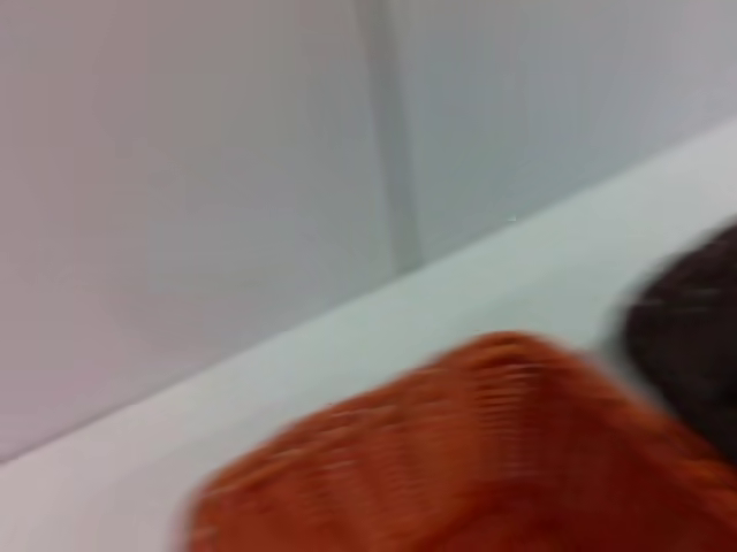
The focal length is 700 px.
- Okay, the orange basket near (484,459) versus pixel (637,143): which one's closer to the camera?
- The orange basket near (484,459)
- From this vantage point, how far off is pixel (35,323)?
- Around 0.468 meters
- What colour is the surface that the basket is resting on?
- The surface under the basket is white.
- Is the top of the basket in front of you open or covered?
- The top of the basket is open, with its inside visible.
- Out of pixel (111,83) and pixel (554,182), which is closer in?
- Pixel (111,83)
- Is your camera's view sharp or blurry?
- The view is blurry, with the edges of things looking soft and smeared.
